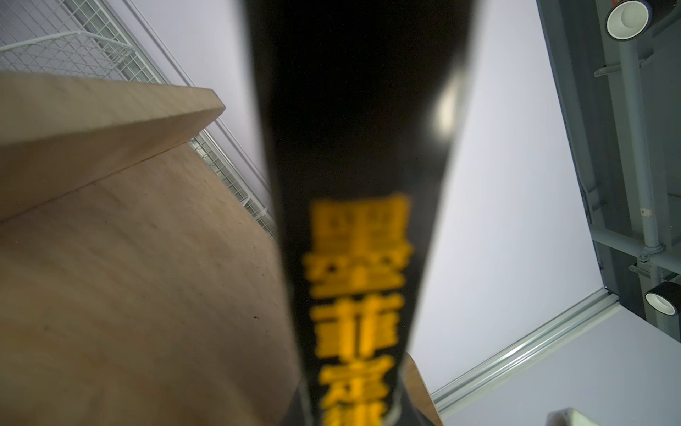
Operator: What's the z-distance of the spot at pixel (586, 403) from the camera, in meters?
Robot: Approx. 0.481 m
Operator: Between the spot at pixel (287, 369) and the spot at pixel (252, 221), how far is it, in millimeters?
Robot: Approx. 131 mm
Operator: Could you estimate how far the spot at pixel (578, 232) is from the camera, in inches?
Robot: Approx. 20.7 in
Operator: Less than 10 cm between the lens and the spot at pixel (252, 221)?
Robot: No
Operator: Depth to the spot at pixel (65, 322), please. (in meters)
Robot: Approx. 0.078 m
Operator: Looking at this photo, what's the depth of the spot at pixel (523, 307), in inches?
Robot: Approx. 22.4 in
